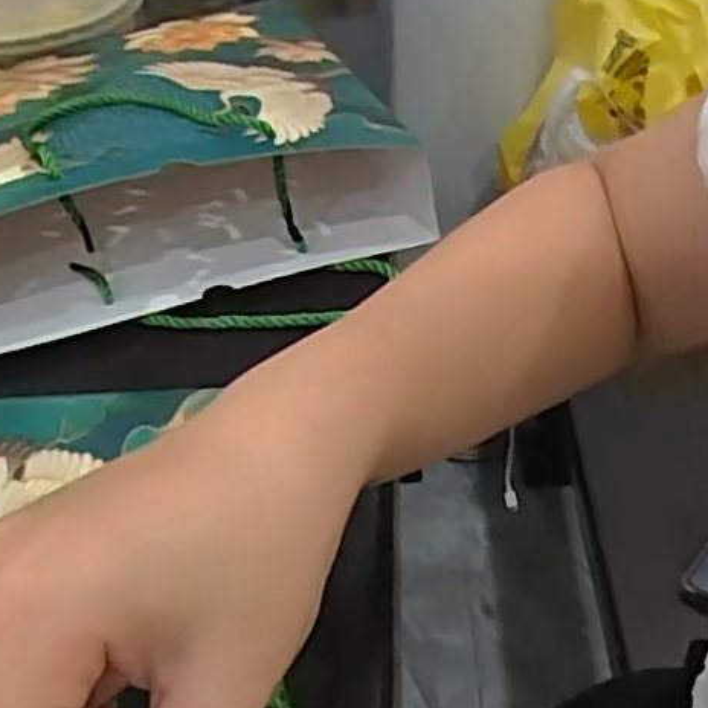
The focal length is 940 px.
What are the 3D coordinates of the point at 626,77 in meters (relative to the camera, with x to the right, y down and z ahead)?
(0.288, -0.291, 0.995)

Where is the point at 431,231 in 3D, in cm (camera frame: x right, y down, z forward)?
(4.3, -6.8, 52.4)

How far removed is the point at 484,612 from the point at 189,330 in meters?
0.839

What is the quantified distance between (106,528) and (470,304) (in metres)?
0.147

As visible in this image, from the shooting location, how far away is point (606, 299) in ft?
1.170

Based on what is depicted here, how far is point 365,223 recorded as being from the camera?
1.775ft

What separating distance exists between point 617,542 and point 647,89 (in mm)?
513

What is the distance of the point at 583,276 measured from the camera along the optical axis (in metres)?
0.342

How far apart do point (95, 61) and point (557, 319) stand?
1.222ft

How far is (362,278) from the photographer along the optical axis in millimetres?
496

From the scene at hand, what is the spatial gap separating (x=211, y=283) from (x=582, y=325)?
0.708 feet

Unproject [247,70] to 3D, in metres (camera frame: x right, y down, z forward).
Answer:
(-0.059, -0.159, 0.539)

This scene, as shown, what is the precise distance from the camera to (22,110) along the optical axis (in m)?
0.520

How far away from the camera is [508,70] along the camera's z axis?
47.94 inches

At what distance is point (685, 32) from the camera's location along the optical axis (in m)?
0.969

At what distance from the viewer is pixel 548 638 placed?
1128 millimetres

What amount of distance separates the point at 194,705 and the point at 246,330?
283mm

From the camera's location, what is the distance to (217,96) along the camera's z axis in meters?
0.510
